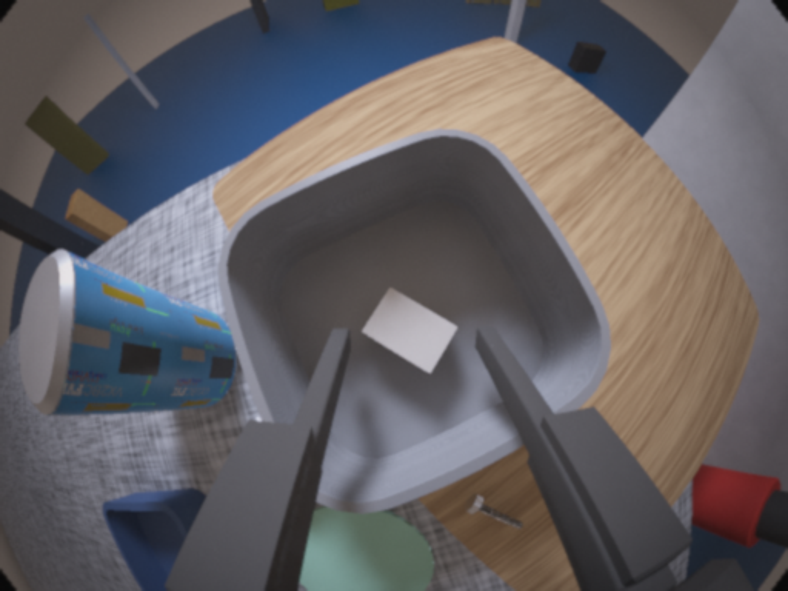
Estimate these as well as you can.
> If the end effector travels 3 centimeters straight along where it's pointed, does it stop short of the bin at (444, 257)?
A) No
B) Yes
B) Yes
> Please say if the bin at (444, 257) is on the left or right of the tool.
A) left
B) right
B) right
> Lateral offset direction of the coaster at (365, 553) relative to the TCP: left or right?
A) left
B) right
A) left
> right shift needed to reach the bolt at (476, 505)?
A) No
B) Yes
B) Yes
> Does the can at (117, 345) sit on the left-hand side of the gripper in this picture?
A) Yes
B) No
A) Yes
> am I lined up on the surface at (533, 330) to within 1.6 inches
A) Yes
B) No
B) No
